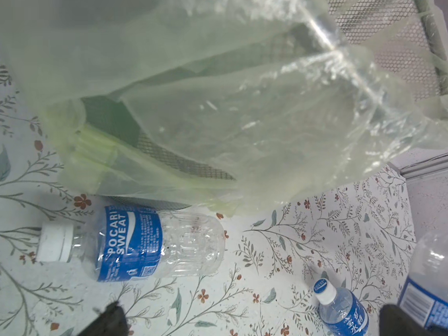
If the gripper moves 29 cm in the direction it points, is it still short of the Pocari Sweat bottle seen at x=141, y=243, or not?
A: No
B: Yes
-> A
Is the Pocari Sweat bottle seen at x=141, y=243 on the gripper's right or left side?
A: right
B: left
-> B
